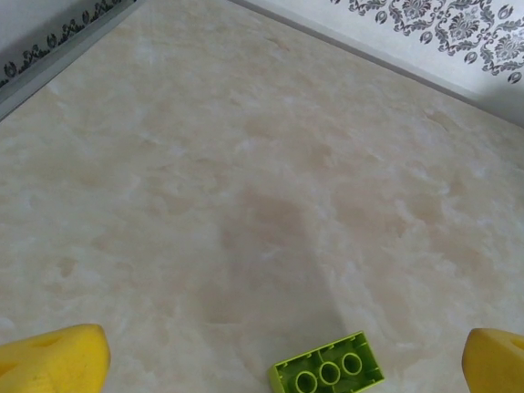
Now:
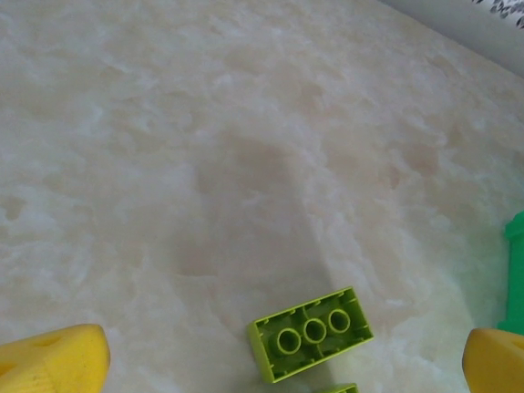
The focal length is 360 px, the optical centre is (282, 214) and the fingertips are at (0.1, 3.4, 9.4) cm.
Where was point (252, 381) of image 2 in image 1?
out of view
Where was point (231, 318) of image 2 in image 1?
[253, 362]
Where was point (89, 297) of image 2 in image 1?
[129, 344]
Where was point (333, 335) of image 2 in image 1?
[347, 377]
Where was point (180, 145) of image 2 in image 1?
[206, 205]
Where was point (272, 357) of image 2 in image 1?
out of view
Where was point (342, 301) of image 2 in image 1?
[354, 345]
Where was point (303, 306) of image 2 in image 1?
[319, 350]
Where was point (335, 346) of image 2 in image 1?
[349, 387]
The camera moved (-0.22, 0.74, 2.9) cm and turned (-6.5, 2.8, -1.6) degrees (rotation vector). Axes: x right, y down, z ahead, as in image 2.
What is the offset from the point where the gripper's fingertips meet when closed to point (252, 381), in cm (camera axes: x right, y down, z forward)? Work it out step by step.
Match in image 1: out of view, so can't triangulate
Estimated depth ~ 19.4 cm
Right of the camera = (x - centre x) * depth / focal length = (252 - 282) * 19.4 / 360 = -1.6 cm
Down from the camera = (y - centre y) * depth / focal length = (381 - 214) * 19.4 / 360 = 9.0 cm
Offset = (right, down, depth) - fingertips = (-1.6, 9.0, 19.4) - (0.1, 3.4, 9.4) = (-1.7, 5.6, 10.0) cm
Between the fingers? no
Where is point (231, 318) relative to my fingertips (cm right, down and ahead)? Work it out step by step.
Match in image 1: (253, 362)
Lens distortion: small
Corrected for the turn = (253, 362) rotated by (6.5, -2.8, 1.6) degrees = (233, 316)
Parallax in x = 233 - 231 = 2 px, too small to triangulate
Estimated depth ~ 20.5 cm
Right of the camera = (x - centre x) * depth / focal length = (231 - 282) * 20.5 / 360 = -2.9 cm
Down from the camera = (y - centre y) * depth / focal length = (318 - 214) * 20.5 / 360 = 5.9 cm
Offset = (right, down, depth) - fingertips = (-2.9, 5.9, 20.5) - (0.1, 3.4, 9.4) = (-3.0, 2.5, 11.1) cm
Between the fingers? no
